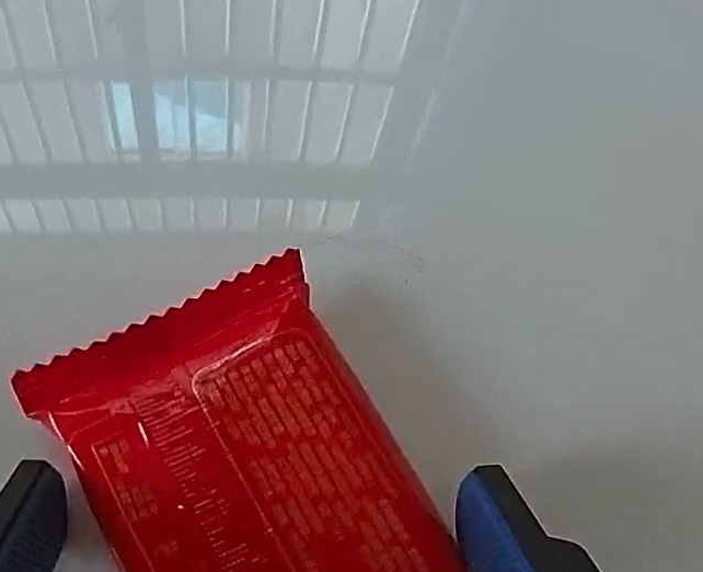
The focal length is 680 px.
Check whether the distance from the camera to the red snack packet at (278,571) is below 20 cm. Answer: yes
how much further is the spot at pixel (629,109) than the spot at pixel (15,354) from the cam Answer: 6.7 cm
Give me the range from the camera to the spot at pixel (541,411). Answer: 13.9 cm
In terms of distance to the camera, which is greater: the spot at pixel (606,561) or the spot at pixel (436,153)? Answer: the spot at pixel (436,153)
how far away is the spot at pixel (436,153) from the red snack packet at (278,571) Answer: 10.8 cm
